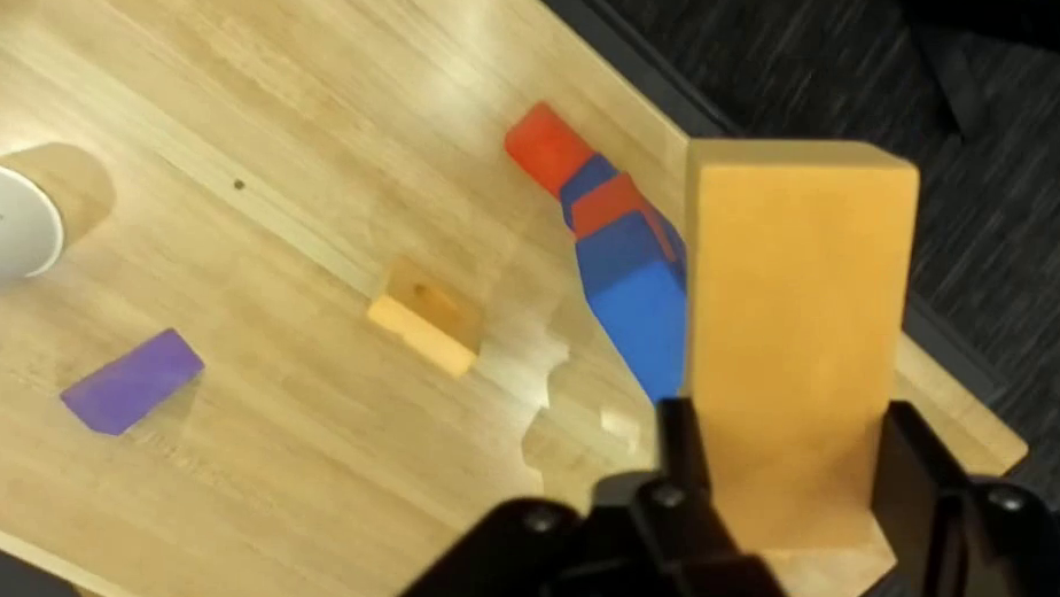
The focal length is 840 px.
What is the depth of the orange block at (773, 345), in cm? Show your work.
Real size ≈ 4.1 cm
Edge pixels: (688, 343), (895, 348)
Apparent size = sqrt((895 - 688)^2 + (348 - 343)^2) = 207 px
Depth = focal length * real size / apparent size = 840 * 4.1 / 207 = 16.6 cm
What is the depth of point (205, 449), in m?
0.66
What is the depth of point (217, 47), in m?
0.53
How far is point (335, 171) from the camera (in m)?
0.57
